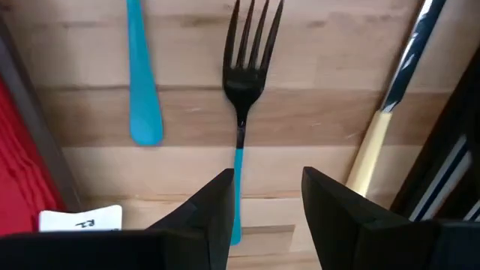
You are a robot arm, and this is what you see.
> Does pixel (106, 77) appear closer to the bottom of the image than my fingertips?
No.
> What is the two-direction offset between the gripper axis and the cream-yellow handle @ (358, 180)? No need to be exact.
In the gripper's frame, pointing the fingers straight at the cream-yellow handle @ (358, 180) calls for a shift of 3 inches right and 2 inches down.
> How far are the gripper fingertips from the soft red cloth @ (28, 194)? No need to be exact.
Approx. 6 inches.
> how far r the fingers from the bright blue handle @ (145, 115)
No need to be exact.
Approx. 3 inches.
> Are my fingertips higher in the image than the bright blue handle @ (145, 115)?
No.
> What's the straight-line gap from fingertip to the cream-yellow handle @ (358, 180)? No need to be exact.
Approx. 5 inches.
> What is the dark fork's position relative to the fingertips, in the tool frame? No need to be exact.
0 inches left / 1 inch up / 2 inches forward.
